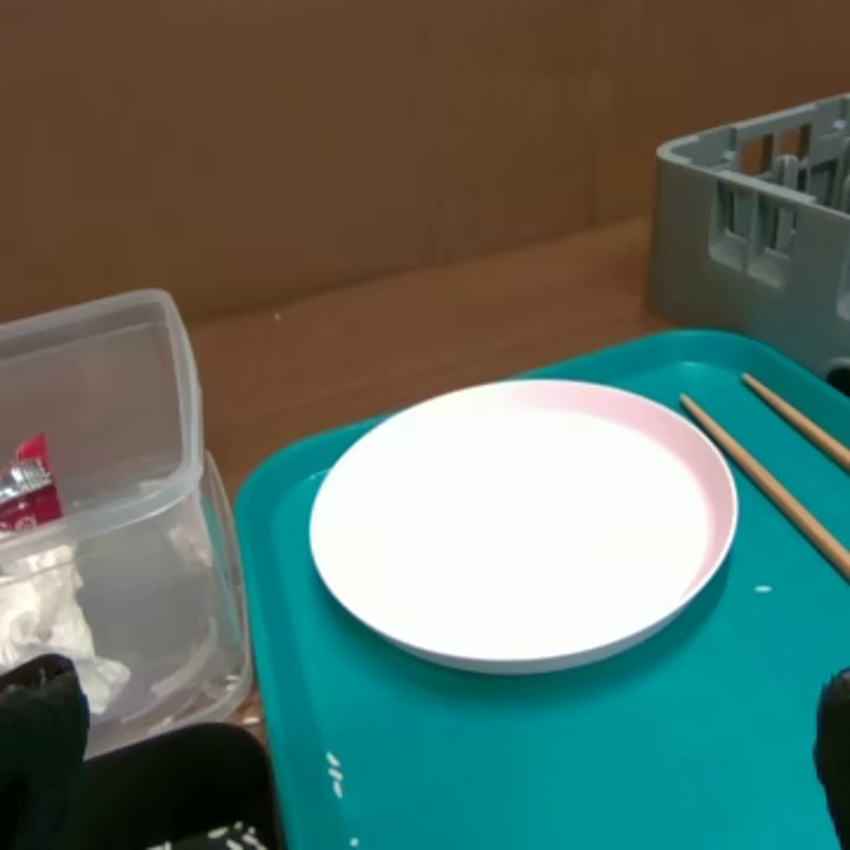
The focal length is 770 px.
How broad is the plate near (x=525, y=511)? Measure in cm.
18.4 centimeters
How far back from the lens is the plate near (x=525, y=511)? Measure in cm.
35.0 centimeters
